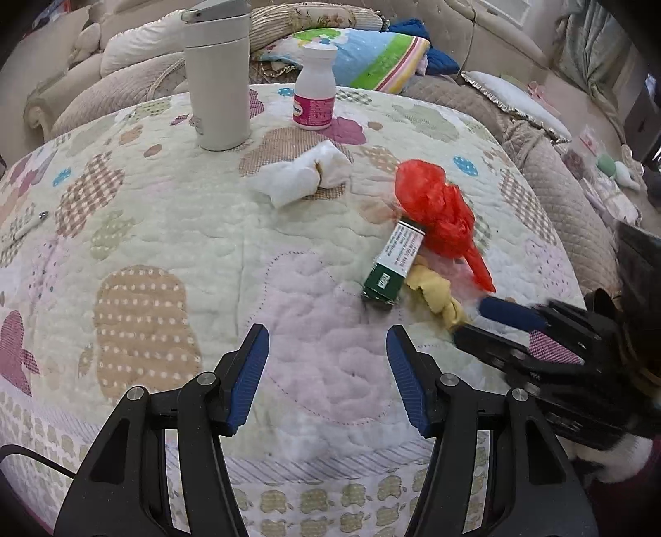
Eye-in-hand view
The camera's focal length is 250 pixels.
- I need the actual distance from point 271,338 to point 268,125, not the on-screen one.
- Between point 271,338 and point 268,125, the distance is 0.253 m.
- Is it the case that point 515,148 lies farther from the camera than point 441,298? Reply YES or NO.
- YES
- Which one is closer up, point 396,96 or point 237,390?
- Looking at point 396,96 and point 237,390, the camera sits closer to point 237,390.
- Estimate depth: point 271,338.
- As far as I can tell, point 271,338 is 0.162 m from the camera.
- Which of point 227,68 and point 268,125 is at the greater distance from the camera?
- When point 227,68 and point 268,125 are compared by camera distance, the farther is point 268,125.
